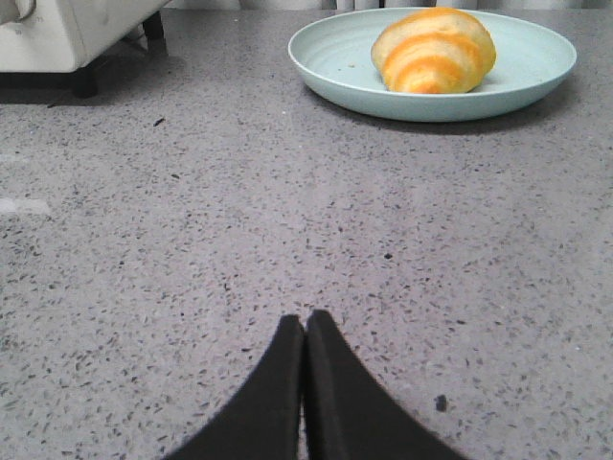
| the pale blue plate at (326, 52) z distance from camera | 0.40 m |
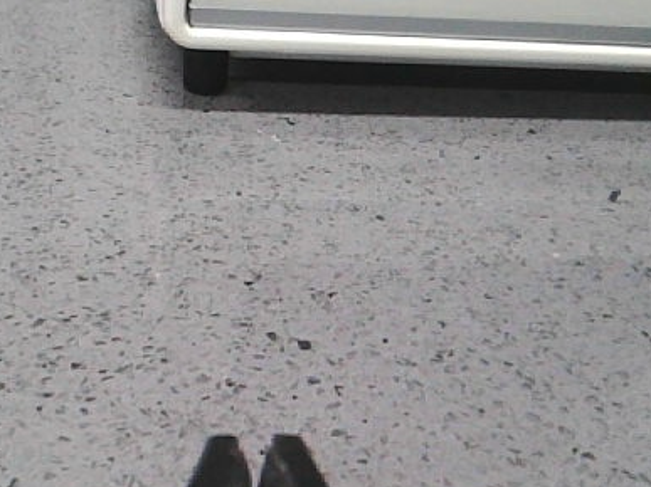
| the spot at pixel (379, 98) z distance from camera | 0.34 m |
